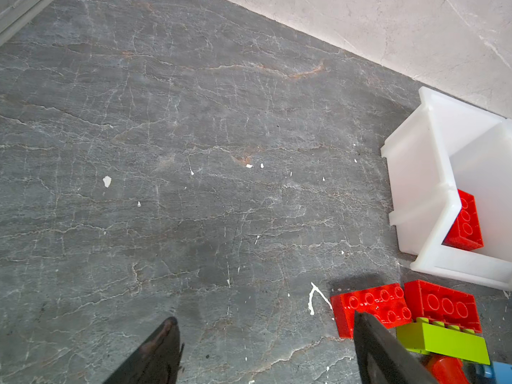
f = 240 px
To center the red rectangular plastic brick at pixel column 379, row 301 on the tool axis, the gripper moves 10 cm to the right and 8 cm down.
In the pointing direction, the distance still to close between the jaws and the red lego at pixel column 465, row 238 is 15 cm.
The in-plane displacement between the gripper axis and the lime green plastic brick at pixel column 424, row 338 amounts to 13 cm to the right and 9 cm down.
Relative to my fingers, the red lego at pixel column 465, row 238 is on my right.
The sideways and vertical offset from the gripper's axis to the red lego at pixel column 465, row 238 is 21 cm to the right and 7 cm down.
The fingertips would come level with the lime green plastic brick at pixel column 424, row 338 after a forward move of 6 cm.
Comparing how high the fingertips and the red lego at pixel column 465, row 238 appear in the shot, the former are lower.
